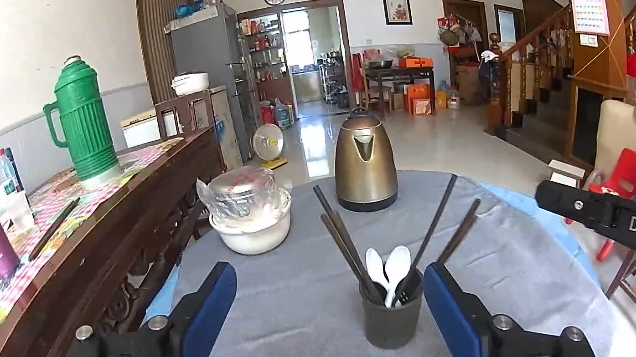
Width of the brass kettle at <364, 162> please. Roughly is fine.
That'd be about 14 centimeters.
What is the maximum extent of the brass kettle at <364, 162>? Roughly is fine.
About 24 centimeters.
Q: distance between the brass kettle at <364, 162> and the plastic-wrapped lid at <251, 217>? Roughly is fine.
Estimated: 27 centimeters.
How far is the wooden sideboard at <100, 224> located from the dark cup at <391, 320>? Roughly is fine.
It comes to 46 centimeters.
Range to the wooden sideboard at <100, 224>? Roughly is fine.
It's about 35 centimeters away.
